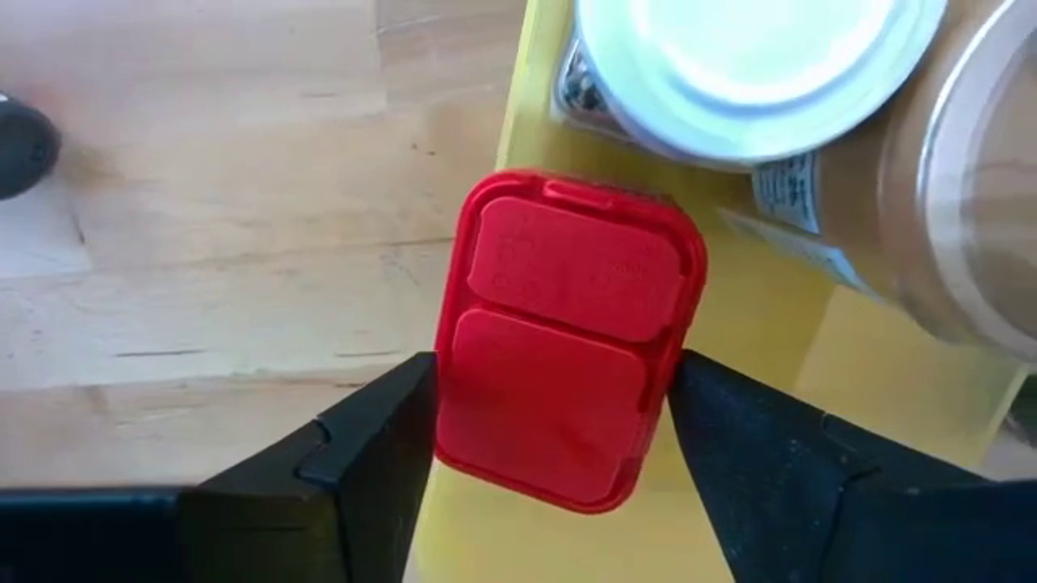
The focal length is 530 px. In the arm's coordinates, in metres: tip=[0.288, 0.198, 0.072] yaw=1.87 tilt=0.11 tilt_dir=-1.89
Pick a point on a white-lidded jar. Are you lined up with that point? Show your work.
White-lidded jar: pixel (746, 65)
Where the gripper would land: (566, 375)
Offset right in the image: about 0.022 m
Offset up in the image: about 0.056 m
Image right, in the arm's axes = (cos(yaw), sin(yaw)) = (cos(1.87), sin(1.87)) = (-0.295, 0.956)
Image up, in the arm's axes = (-sin(yaw), cos(yaw)) = (-0.956, -0.295)
Move = offset right * image right + offset up * image up = 0.022 * (-0.295, 0.956) + 0.056 * (-0.956, -0.295) = (-0.060, 0.005) m
Target = tip + move = (0.288, 0.198) + (-0.060, 0.005) = (0.228, 0.203) m
Distance to move = sqrt((-0.060)^2 + 0.005^2) = 0.060 m
Lined up (within 0.02 m)? 0.060 >= 0.02, so no
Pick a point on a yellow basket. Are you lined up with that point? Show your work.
Yellow basket: pixel (778, 340)
Where the gripper would land: (566, 375)
Offset right in the image: about 0.076 m
Offset up in the image: about -0.022 m, after correcting for the viewing angle (in raw pixels, the point is above the landing spot)
Image right, in the arm's axes = (cos(yaw), sin(yaw)) = (cos(1.87), sin(1.87)) = (-0.295, 0.956)
Image up, in the arm's axes = (-sin(yaw), cos(yaw)) = (-0.956, -0.295)
Move = offset right * image right + offset up * image up = 0.076 * (-0.295, 0.956) + (-0.022) * (-0.956, -0.295) = (-0.001, 0.079) m
Target = tip + move = (0.288, 0.198) + (-0.001, 0.079) = (0.287, 0.277) m
Distance to move = sqrt((-0.001)^2 + 0.079^2) = 0.079 m
Lined up (within 0.02 m)? 0.079 >= 0.02, so no
